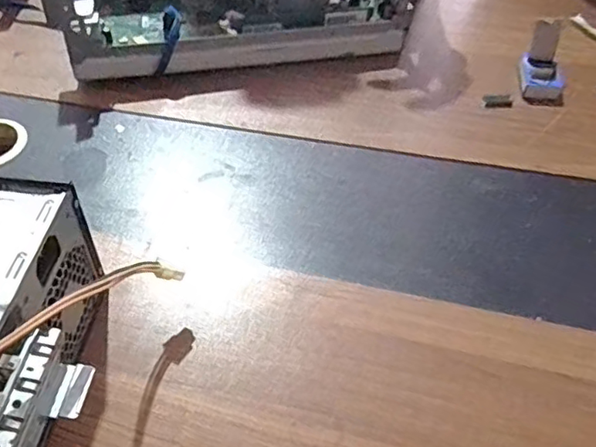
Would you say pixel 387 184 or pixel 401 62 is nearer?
pixel 387 184

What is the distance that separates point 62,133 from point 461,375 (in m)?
0.399

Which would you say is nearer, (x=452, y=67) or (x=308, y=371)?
(x=308, y=371)

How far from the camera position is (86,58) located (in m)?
0.550

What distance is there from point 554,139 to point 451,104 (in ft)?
0.304

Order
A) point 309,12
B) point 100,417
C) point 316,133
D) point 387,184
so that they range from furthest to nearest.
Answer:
point 309,12, point 316,133, point 387,184, point 100,417

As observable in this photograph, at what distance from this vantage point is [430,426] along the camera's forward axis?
343 millimetres

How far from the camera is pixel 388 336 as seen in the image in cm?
38.6

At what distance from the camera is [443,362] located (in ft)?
1.231

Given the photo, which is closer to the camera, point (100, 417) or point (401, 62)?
point (100, 417)

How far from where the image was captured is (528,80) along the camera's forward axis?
0.587m

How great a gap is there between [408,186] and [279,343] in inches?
7.32

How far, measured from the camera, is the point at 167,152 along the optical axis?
1.675 ft

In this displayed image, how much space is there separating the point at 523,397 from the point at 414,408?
6.7 centimetres

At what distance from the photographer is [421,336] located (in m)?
0.388

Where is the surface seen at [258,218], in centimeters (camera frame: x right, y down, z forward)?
(-3.2, -0.4, 45.7)

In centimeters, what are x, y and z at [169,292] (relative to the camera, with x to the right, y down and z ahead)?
(-9.1, 4.9, 39.6)

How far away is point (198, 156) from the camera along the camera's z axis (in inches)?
19.96

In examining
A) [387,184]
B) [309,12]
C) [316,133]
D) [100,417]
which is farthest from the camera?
[309,12]

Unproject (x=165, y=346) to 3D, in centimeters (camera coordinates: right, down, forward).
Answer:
(-8.8, 8.1, 36.9)

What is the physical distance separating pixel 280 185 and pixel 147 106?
17.0cm

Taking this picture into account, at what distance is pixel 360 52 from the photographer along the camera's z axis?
0.606 m

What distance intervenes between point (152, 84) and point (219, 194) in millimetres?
164
